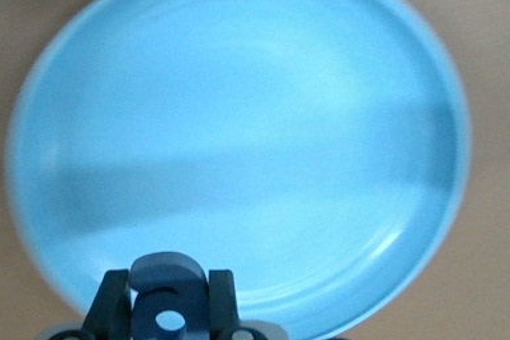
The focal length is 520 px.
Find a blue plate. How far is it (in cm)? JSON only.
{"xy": [248, 111], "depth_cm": 23.2}
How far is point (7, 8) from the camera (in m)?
0.22
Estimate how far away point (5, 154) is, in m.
0.24
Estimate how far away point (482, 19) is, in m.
0.23
